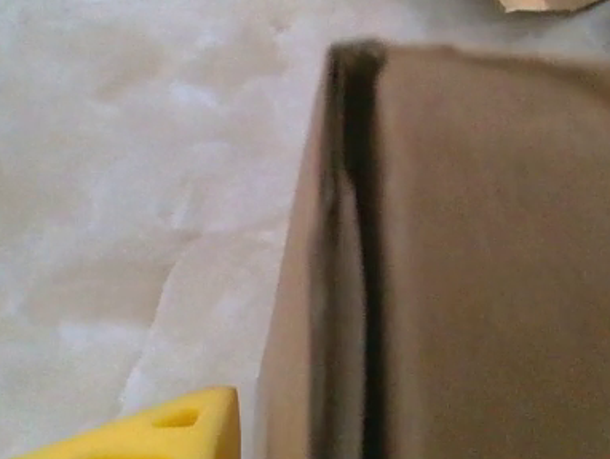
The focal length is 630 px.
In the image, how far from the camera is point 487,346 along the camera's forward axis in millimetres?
189

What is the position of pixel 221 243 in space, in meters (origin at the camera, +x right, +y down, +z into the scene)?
(-0.026, 0.004, 0.195)

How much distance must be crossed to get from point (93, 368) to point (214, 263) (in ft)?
0.150

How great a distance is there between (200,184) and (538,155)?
0.116 meters

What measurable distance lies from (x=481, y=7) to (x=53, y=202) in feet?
0.568

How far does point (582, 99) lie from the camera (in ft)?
0.748

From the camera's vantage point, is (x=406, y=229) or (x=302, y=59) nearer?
(x=406, y=229)

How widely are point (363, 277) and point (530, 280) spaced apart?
53mm

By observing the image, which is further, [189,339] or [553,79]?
[553,79]

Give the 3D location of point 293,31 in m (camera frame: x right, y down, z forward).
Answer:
(-0.004, -0.073, 0.228)

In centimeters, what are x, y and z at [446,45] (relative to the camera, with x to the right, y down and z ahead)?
(5.2, -6.8, 22.9)

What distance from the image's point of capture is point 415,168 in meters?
0.210

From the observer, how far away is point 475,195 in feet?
0.683

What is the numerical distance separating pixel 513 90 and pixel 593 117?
0.030 metres

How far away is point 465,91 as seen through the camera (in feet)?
0.737

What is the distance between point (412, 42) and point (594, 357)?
4.83 inches

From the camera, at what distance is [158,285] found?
0.619 feet

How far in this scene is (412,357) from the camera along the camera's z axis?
7.31 inches

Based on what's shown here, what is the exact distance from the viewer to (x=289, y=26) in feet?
0.752

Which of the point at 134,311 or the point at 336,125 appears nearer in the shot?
the point at 134,311

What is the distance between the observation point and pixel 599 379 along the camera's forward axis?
0.188 m

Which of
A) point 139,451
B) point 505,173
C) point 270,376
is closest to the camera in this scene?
point 139,451

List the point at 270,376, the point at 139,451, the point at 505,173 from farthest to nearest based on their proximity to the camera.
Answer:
the point at 505,173
the point at 270,376
the point at 139,451
